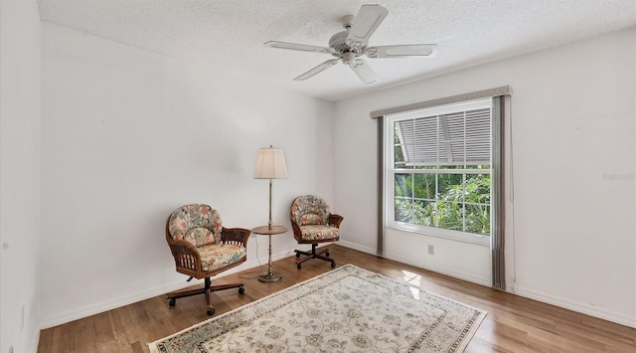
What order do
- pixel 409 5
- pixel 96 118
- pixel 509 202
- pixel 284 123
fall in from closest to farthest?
pixel 409 5 < pixel 96 118 < pixel 509 202 < pixel 284 123

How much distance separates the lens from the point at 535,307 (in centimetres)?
252

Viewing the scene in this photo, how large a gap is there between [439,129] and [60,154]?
158 inches

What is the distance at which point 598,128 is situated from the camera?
7.82 feet

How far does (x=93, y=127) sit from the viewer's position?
7.92 ft

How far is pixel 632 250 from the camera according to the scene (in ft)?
7.34

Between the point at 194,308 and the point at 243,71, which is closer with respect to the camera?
the point at 194,308

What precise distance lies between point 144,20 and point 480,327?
12.2ft

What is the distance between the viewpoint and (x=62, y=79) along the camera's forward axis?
7.42 ft

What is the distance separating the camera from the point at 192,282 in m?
3.00

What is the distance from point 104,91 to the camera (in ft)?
8.13

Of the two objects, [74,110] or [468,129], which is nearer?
[74,110]

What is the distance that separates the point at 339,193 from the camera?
4645 millimetres

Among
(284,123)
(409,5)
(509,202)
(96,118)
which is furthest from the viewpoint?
(284,123)

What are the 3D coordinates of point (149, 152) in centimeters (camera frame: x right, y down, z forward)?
(-172, -24, 273)

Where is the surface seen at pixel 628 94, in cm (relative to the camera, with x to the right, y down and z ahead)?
(263, -69, 226)

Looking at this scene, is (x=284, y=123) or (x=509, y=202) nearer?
(x=509, y=202)

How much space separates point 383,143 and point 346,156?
29.3 inches

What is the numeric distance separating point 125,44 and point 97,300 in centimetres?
241

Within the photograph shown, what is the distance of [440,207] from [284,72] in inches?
105

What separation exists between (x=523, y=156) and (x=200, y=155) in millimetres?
3520

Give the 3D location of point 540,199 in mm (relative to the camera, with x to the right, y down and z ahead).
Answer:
(2235, 230, 2688)

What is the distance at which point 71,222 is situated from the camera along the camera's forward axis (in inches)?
90.0
